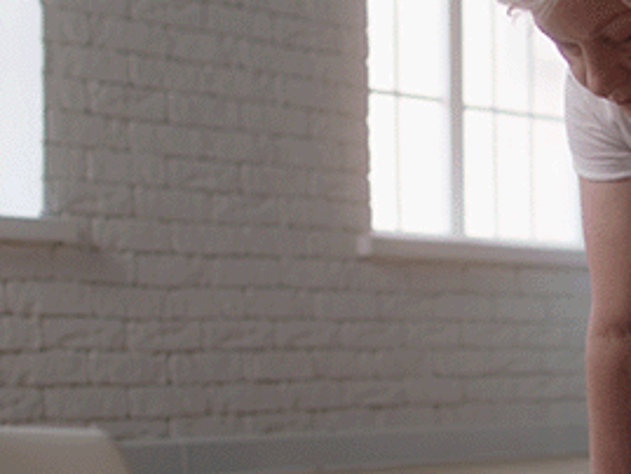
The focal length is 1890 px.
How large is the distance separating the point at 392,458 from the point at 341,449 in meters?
0.19

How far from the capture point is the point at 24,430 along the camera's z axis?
1.07 meters

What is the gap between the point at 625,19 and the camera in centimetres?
139

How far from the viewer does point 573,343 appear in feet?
18.5

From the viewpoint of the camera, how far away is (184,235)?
15.0 feet

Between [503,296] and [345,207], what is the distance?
663 millimetres

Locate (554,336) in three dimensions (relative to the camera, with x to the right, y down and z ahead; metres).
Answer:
(0.71, 0.30, 5.58)

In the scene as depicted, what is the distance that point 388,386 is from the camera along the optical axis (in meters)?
5.04

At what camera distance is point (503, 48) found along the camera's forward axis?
574 centimetres

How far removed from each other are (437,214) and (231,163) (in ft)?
3.14

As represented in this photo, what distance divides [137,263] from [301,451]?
0.68 metres

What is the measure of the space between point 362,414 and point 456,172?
0.89m

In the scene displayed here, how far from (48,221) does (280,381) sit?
851 mm

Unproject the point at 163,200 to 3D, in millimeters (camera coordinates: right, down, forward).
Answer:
(-356, -86, 4516)

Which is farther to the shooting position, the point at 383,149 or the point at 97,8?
the point at 383,149

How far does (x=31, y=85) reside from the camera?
424cm

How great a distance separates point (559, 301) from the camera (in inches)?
221

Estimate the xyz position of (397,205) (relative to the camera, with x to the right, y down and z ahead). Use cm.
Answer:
(23, -9, 534)

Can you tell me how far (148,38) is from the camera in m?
4.49
